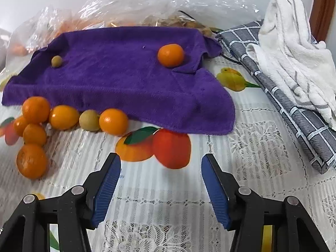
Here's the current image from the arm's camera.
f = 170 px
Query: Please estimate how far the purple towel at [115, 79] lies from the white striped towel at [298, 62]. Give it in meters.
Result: 0.288m.
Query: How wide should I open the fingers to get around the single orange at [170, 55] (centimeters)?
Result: 4.4cm.
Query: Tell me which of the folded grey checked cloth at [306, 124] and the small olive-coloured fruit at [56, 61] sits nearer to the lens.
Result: The folded grey checked cloth.
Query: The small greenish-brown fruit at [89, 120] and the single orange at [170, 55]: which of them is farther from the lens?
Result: The single orange.
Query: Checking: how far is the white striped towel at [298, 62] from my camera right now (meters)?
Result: 0.192m.
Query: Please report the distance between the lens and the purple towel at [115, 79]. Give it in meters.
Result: 0.263m.
